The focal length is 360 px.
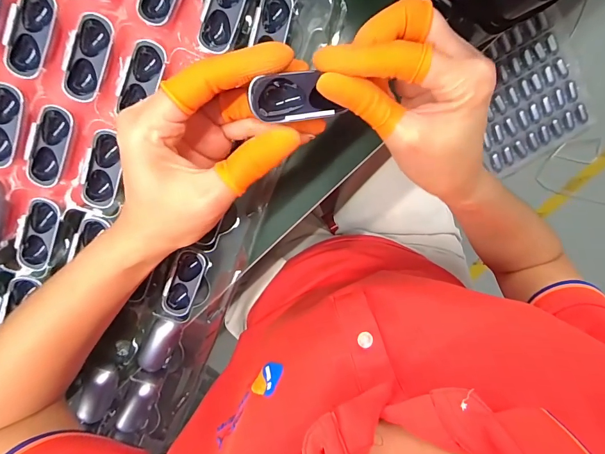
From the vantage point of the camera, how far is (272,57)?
0.585 feet

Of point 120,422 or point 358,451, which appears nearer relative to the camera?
point 358,451

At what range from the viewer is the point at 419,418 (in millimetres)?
203

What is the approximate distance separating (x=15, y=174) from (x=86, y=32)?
0.118 meters

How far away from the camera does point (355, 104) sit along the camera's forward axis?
0.621 ft

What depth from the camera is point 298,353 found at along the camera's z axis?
266 mm

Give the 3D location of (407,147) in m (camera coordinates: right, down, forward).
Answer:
(0.057, -0.043, 0.192)

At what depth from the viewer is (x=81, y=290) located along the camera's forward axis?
23.4cm

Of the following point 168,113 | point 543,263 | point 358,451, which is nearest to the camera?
point 168,113

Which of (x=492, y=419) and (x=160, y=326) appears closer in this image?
(x=492, y=419)

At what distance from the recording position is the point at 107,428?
35.3cm

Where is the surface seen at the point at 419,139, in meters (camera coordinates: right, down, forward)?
(0.062, -0.046, 0.187)

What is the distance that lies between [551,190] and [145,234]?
117.5 cm

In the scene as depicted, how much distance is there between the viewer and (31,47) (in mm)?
275

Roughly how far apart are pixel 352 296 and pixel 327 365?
0.199 feet

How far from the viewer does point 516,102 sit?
0.950 meters

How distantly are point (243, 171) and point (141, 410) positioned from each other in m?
0.286

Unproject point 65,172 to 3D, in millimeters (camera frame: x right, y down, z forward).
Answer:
(-180, -42, 296)

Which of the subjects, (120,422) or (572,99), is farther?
(572,99)

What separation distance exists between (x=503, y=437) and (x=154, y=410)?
302 mm

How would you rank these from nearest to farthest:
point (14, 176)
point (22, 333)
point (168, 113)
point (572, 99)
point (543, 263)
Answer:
point (168, 113) → point (22, 333) → point (14, 176) → point (543, 263) → point (572, 99)

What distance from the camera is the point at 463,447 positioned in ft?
0.613

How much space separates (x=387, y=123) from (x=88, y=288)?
200mm
